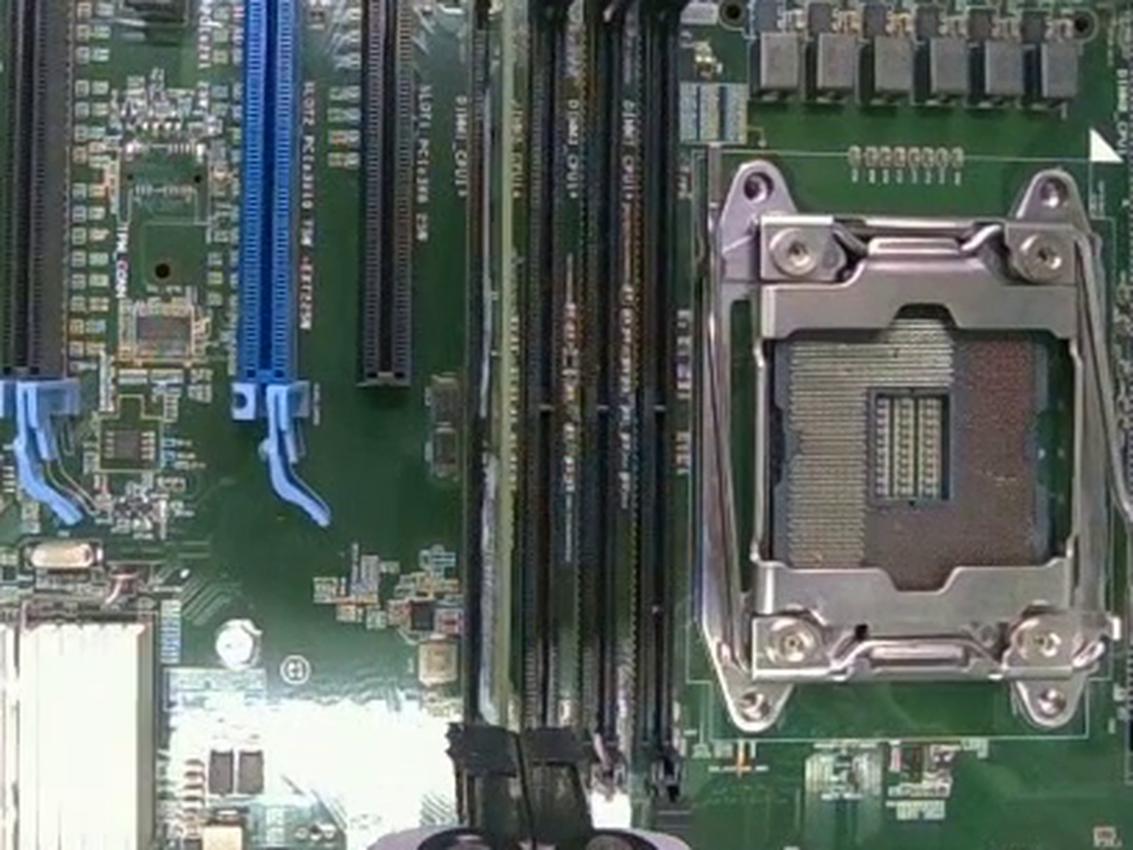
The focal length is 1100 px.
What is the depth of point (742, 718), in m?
0.197
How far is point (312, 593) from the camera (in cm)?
19.5
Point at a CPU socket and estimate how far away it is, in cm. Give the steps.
Position in the image: (915, 476)
Endpoints: (917, 222), (922, 680)
Apparent span = √((922 − 917)² + (680 − 222)²) = 458 px
Physical span ≈ 8.3 cm
Distance = focal length × physical span / apparent span = 1100 × 8.3 / 458 = 19.9 cm
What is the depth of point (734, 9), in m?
0.200
